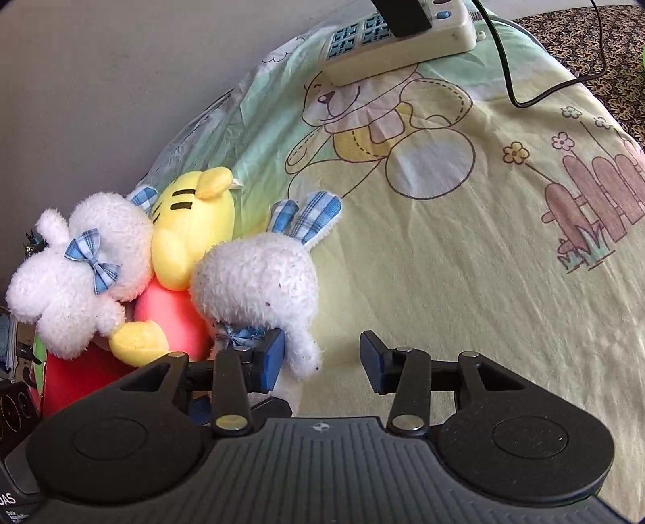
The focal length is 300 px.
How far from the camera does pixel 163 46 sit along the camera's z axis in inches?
14.79

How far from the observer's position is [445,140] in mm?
186

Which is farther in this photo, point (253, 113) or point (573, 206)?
point (253, 113)

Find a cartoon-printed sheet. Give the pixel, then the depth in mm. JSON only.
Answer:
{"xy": [463, 242], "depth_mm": 155}

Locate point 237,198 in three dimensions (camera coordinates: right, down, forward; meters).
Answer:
(-0.089, -0.067, 0.303)

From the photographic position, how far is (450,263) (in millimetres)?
156

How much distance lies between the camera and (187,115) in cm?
51.8

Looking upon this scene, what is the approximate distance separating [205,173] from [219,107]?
13.28 inches

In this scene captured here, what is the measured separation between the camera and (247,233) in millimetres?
269

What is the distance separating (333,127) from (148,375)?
25.4cm

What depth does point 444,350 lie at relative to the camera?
14.0cm

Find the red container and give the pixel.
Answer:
[68, 379]

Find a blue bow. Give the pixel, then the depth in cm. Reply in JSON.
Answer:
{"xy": [244, 336], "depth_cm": 15.0}

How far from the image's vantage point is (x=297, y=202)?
0.806 feet

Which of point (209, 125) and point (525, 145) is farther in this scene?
point (209, 125)

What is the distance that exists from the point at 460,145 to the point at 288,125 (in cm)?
19.5

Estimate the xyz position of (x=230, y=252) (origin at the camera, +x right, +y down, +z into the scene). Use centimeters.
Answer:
(-5.1, -0.5, 16.1)

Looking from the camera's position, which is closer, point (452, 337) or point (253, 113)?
point (452, 337)

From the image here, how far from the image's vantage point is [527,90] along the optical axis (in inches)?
6.22

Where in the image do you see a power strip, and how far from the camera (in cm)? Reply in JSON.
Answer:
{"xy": [398, 36], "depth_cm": 21.0}

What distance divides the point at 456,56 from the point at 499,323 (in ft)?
0.78
